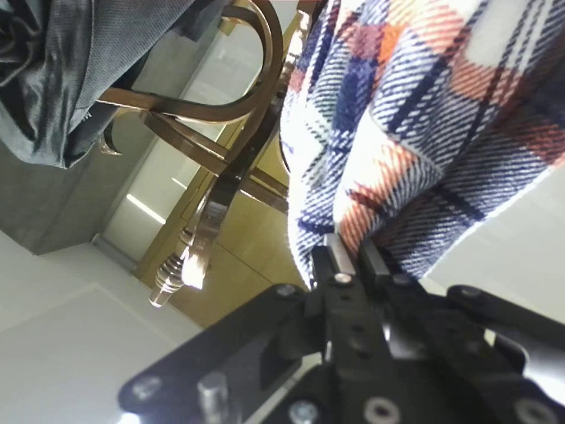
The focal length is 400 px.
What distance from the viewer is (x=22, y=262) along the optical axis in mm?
2004

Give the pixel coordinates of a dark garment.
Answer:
[51,70]

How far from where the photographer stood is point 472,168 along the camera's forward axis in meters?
0.14

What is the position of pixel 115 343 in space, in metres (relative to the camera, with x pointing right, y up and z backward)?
(-0.549, -0.433, -1.307)

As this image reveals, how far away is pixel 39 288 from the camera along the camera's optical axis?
6.287 ft

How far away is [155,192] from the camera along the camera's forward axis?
8.727 feet

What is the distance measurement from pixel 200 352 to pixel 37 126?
375 mm

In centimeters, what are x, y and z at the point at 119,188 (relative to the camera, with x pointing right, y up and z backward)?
(-106.9, 15.3, -260.9)

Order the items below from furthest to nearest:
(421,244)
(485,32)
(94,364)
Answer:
(94,364)
(421,244)
(485,32)

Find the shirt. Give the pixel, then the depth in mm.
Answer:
[423,99], 133 mm

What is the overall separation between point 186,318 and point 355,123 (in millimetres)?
2583

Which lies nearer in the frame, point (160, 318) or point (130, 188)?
point (160, 318)

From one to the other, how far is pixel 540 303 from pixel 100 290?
2.21 metres

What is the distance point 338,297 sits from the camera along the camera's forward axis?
4.51 inches

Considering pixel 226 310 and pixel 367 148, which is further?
pixel 226 310

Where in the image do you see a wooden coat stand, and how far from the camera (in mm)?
[222,191], 300 mm

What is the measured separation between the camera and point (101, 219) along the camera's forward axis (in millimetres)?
2596

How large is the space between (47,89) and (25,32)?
5.1cm

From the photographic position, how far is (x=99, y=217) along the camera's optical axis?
2.57 metres

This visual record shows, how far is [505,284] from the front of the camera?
7.425 feet
